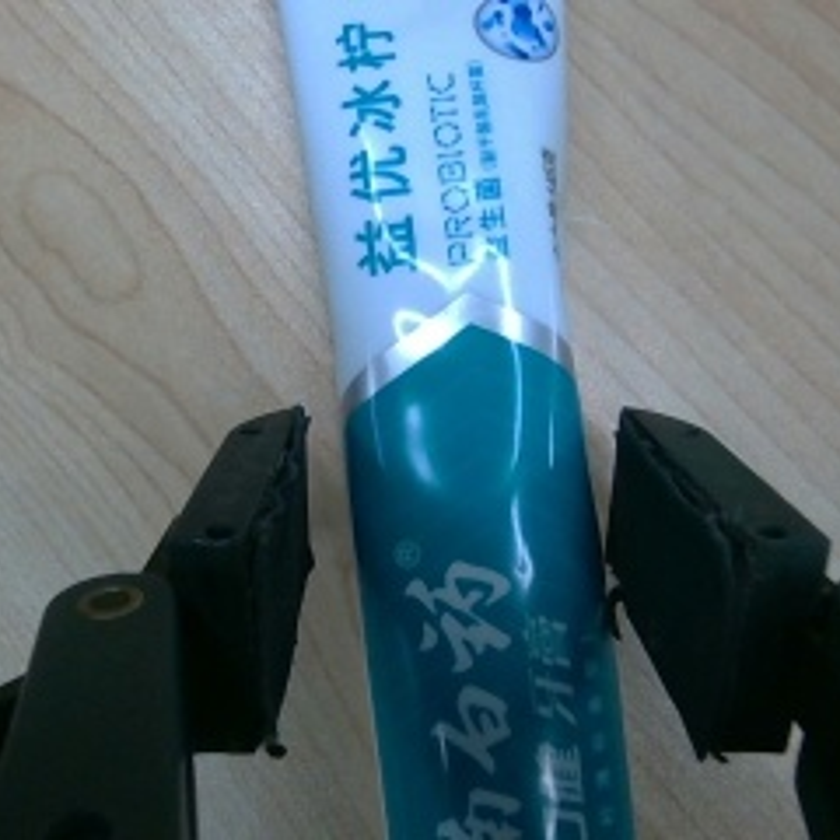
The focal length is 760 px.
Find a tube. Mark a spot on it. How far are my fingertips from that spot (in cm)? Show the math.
Where the fingertips would meet: pixel (457, 464), depth ≈ 11.2 cm
Tube: pixel (428, 78), depth ≈ 10.5 cm
Ahead = object depth - fingertip depth = 10.5 - 11.2 = -0.7 cm
Right of the fingertips ≈ -0.5 cm
Down from the fingertips ≈ -5.4 cm
Distance = √(ahead² + right² + down²) = √((-0.7)² + (-0.5)² + (-5.4)²) = 5.5 cm
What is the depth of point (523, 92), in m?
0.10
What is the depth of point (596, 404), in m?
0.12
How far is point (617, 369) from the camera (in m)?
0.12
